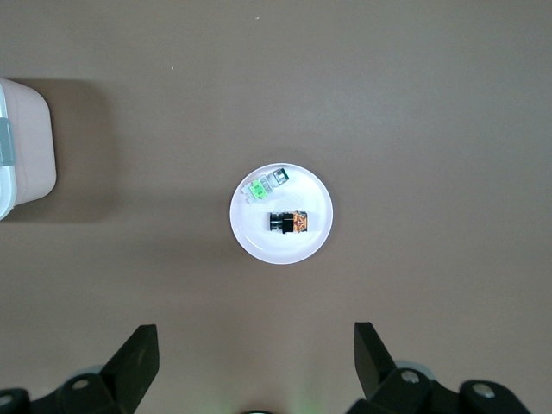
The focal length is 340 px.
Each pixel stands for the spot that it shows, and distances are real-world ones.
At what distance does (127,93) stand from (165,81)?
0.071 m

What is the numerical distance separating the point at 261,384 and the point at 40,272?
0.491m

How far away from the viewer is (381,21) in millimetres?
556

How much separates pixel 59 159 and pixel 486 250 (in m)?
0.809

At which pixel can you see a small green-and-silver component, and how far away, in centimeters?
(263,188), 57.9 centimeters

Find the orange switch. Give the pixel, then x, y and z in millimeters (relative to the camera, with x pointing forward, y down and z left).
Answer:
[288, 222], at (603, 26, -19)

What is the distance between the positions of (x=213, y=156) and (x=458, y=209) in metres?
0.458

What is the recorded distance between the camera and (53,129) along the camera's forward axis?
1.949 feet

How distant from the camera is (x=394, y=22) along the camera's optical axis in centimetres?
55.6

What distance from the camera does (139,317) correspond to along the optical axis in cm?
65.7

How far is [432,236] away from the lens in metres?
0.620

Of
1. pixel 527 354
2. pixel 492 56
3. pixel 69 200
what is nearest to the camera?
pixel 492 56

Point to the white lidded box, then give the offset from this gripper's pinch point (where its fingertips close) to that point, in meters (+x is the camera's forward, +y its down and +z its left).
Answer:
(26, 147), offset (0.348, -0.155, 0.379)

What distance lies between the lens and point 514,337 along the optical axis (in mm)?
654

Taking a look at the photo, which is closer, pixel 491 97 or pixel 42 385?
pixel 491 97

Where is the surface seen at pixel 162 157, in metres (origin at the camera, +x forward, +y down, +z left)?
(0.602, -0.092, 0.208)

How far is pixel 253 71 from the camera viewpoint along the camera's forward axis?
1.880 ft

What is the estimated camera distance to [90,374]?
108 mm

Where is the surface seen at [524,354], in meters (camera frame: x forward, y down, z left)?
(0.659, 0.291, -0.492)

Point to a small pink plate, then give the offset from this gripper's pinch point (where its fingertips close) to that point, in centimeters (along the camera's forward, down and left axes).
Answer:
(285,248), offset (46.1, 1.6, -2.4)

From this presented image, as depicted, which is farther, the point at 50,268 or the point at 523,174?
the point at 50,268
